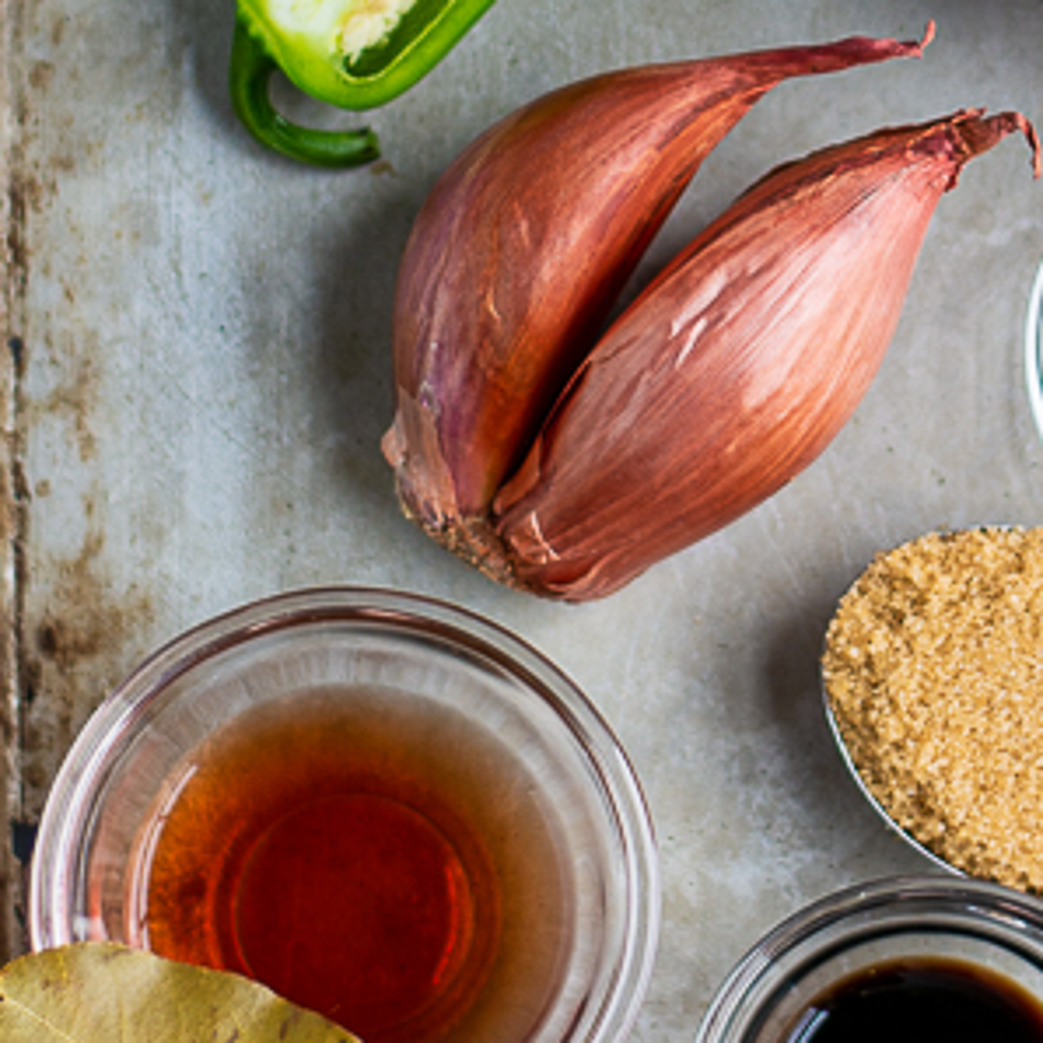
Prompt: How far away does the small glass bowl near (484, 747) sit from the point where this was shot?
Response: About 457 millimetres

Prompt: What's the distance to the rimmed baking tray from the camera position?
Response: About 465 millimetres

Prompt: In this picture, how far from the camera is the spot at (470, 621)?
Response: About 452 millimetres

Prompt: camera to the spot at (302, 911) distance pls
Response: About 454 millimetres

